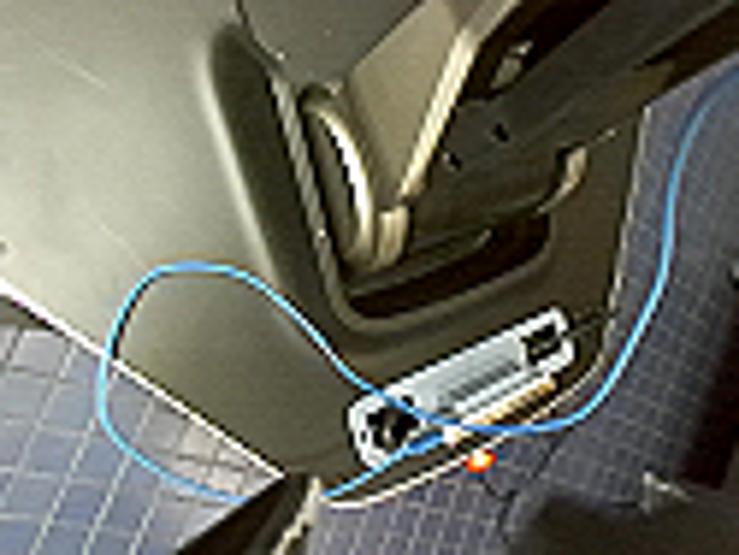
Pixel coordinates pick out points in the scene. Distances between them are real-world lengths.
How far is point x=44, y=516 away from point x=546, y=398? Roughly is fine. ~0.58 m
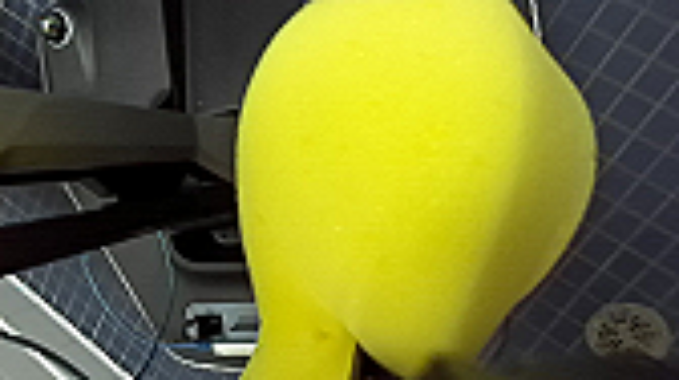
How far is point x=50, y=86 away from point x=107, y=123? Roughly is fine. ~0.43 m
